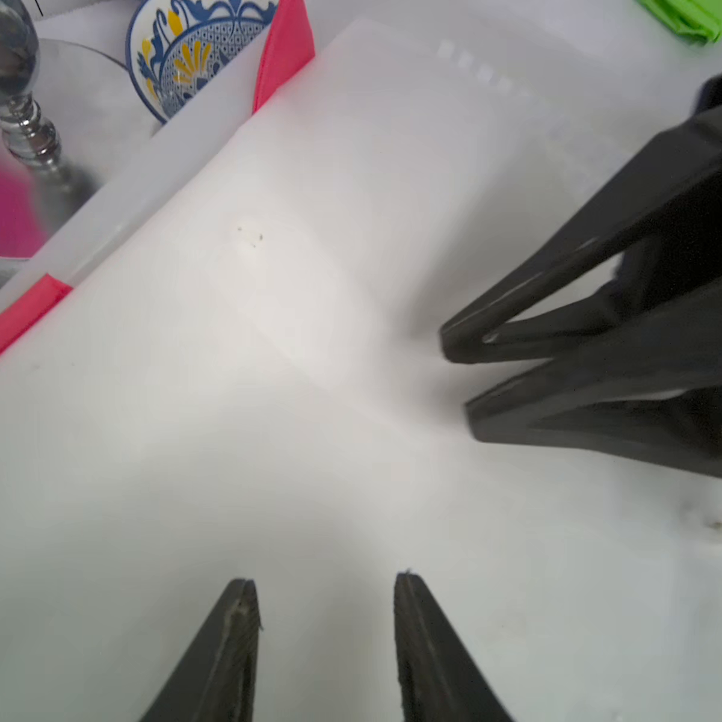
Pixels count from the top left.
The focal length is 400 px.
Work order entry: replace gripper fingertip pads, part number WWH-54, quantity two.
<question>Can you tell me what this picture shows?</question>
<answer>It shows a close-up of a white surface with dark gripper fingers reaching in from the right and bottom, and a few colourful items near the top edge.</answer>
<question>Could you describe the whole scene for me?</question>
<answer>A mostly bare white surface fills the view, with black gripper fingers on the right and two more dark tips at the bottom. Along the upper left are a shiny metal object, a patterned piece of dishware and a pale strip with pinkish-red parts. A bit of bright green material peeks in at the top right corner.</answer>
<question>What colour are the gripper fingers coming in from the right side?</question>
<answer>Black</answer>
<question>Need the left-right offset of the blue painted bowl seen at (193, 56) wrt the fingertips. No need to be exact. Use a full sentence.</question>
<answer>Compared with the fingertips, the blue painted bowl seen at (193, 56) sits off to the side by 7 cm to the left.</answer>
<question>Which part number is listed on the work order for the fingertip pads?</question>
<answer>The part number listed is WWH-54.</answer>
